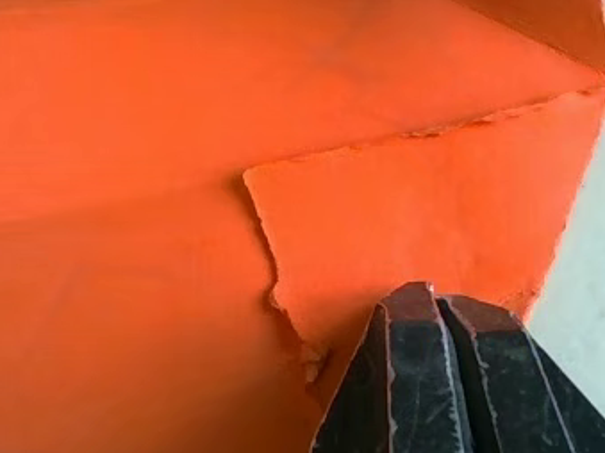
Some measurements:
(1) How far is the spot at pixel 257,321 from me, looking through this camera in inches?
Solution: 4.1
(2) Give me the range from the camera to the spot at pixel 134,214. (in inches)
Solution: 4.4
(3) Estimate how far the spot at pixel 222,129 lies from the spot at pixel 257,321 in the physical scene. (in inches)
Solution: 1.4
